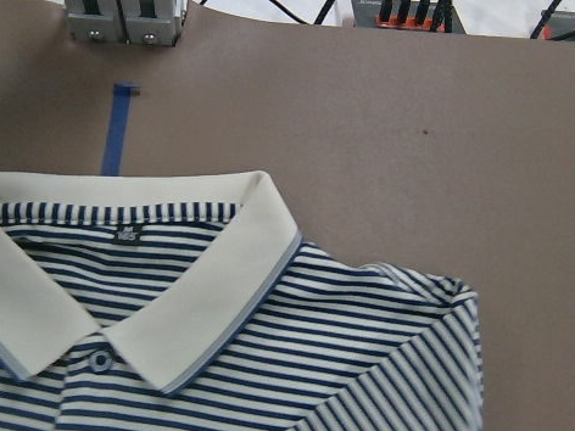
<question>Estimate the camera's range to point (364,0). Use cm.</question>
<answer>50.1</answer>
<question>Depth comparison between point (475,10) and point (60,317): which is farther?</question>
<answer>point (475,10)</answer>
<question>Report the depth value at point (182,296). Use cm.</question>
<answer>28.3</answer>
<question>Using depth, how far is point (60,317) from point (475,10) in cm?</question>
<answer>45.3</answer>
